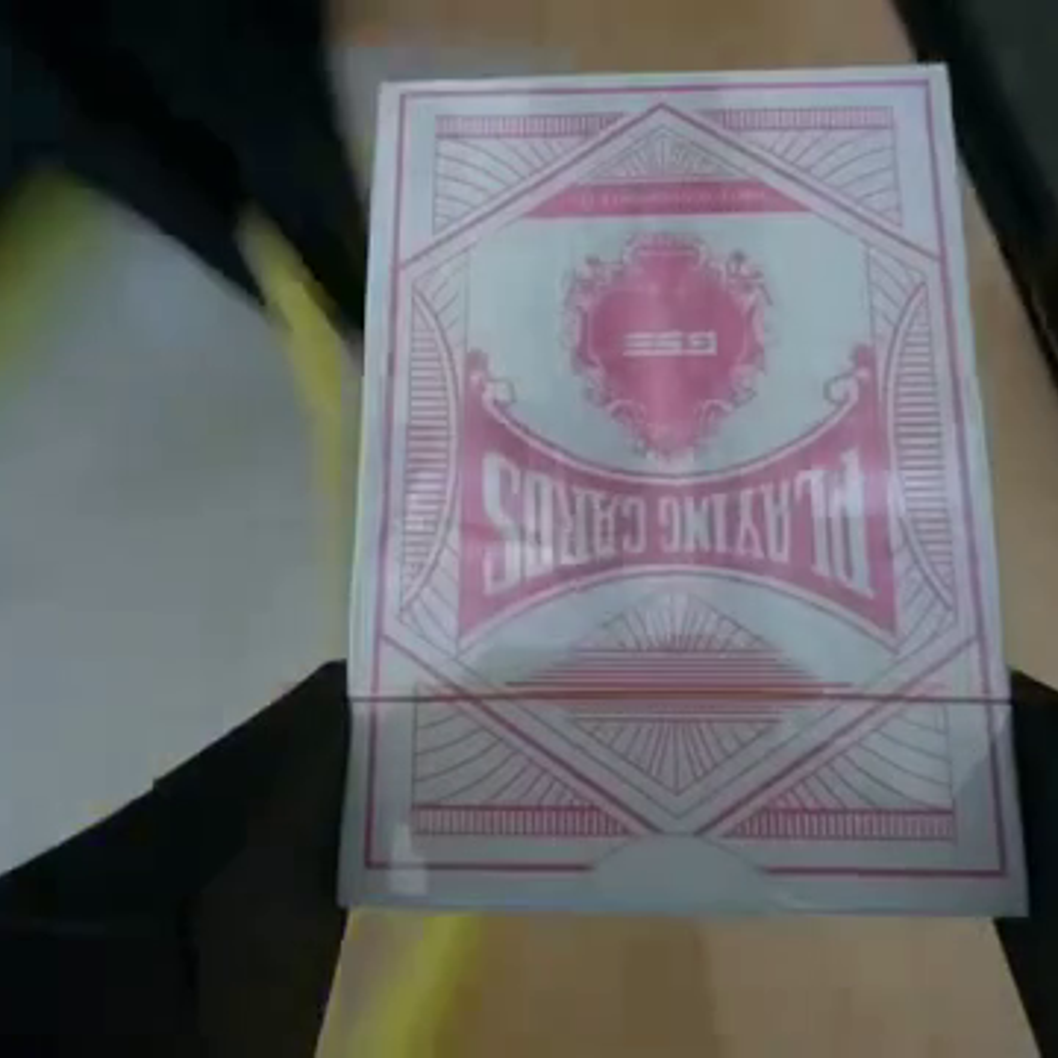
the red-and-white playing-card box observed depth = 10.5cm
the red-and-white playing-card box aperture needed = 6.8cm
